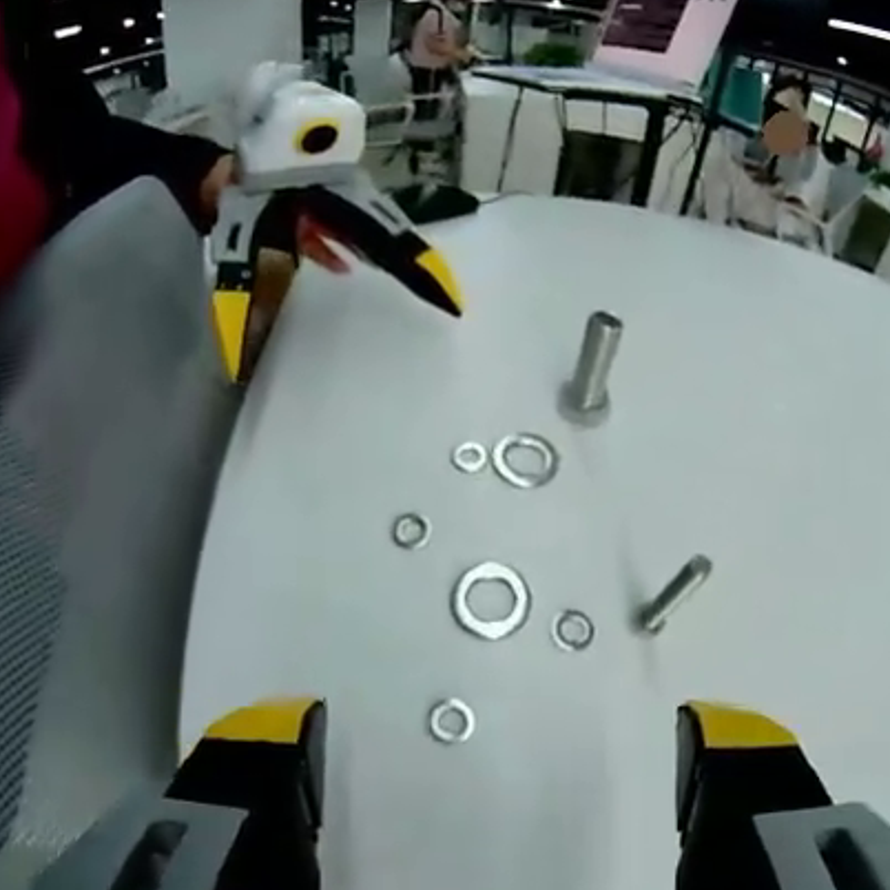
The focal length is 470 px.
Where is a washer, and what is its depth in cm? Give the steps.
Pixel: (488, 601)
Opposite edges: (474, 636), (508, 566)
Size in the image = sqrt((508 - 474)^2 + (636 - 566)^2) = 78 px
True size: about 3.6 cm
Depth = focal length * true size / size in the image = 470 * 3.6 / 78 = 21.7 cm
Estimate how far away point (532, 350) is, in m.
0.307
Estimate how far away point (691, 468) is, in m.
0.256
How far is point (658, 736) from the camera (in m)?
0.173
